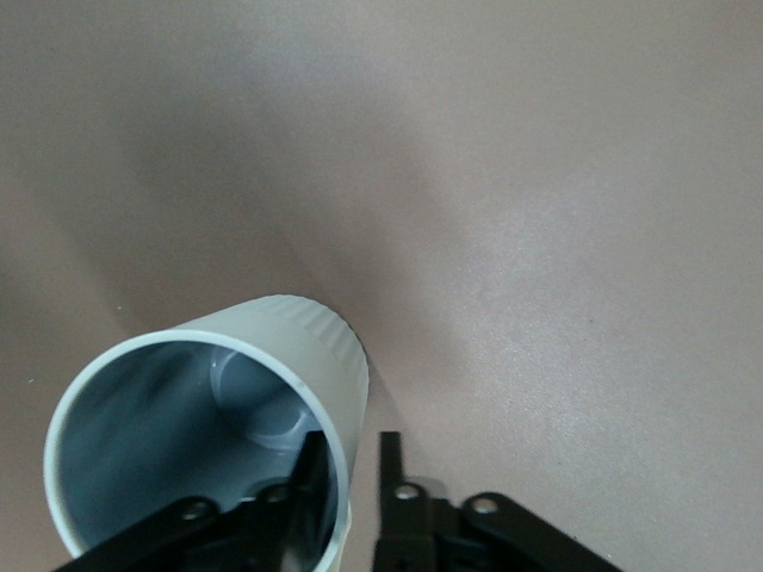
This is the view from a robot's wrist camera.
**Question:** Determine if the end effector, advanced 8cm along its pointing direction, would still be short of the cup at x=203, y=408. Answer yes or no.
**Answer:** No

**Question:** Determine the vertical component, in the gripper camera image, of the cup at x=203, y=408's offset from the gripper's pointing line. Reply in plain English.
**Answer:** On the wrist cam picture, the cup at x=203, y=408 is away from where the fingers aim, vertically, by 0.2cm up.

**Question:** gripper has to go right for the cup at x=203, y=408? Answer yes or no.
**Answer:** No

